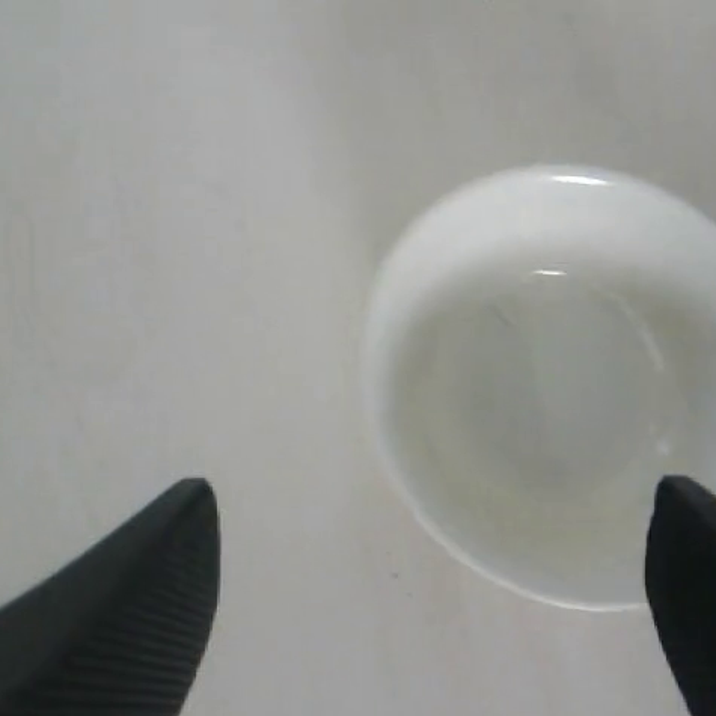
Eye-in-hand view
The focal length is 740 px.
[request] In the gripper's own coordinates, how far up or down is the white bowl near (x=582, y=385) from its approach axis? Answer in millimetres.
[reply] down: 39 millimetres
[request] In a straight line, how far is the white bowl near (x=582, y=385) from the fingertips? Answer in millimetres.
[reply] around 154 millimetres
